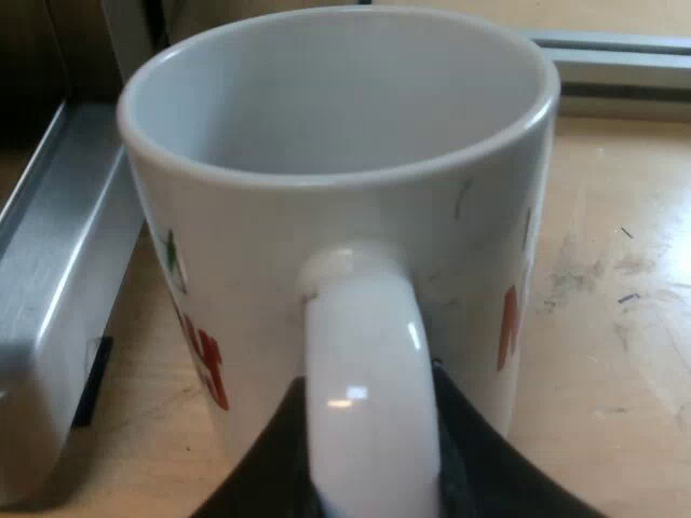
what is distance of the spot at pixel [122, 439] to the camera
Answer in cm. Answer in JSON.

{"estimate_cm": 21.8}

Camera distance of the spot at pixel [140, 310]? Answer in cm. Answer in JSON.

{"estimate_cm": 25.5}

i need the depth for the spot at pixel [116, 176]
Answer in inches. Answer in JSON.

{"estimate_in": 9.1}

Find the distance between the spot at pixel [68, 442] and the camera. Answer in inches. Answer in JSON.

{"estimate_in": 8.5}

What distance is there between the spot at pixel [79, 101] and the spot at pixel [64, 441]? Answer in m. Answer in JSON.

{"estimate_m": 0.126}

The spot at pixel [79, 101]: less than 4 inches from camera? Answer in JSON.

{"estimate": false}

